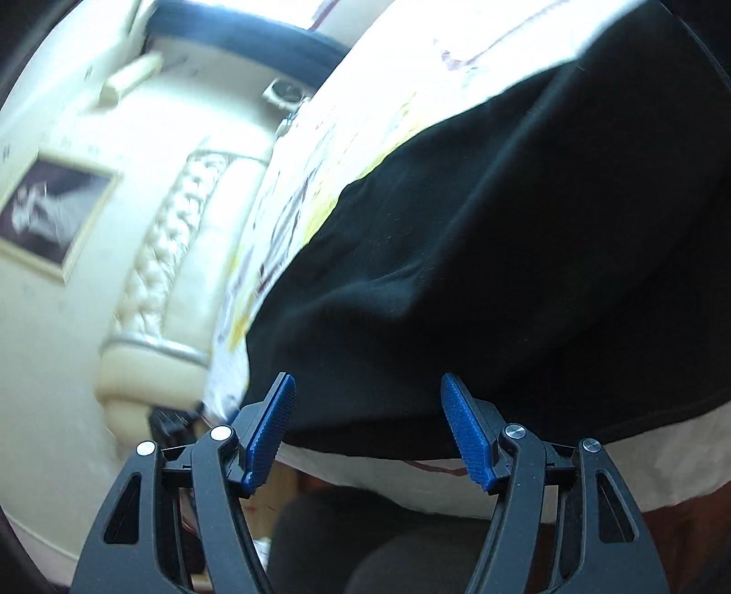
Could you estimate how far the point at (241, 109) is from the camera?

The camera is 1.774 metres from the point at (241, 109).

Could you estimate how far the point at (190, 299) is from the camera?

The camera is 1.019 metres from the point at (190, 299).

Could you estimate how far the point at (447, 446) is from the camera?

The camera is 0.123 metres from the point at (447, 446).

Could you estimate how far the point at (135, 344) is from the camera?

The camera is 0.827 metres from the point at (135, 344).

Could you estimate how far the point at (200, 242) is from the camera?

The camera is 1.124 metres from the point at (200, 242).

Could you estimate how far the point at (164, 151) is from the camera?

The camera is 1.346 metres from the point at (164, 151).

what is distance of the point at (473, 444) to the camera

That's 0.077 metres.

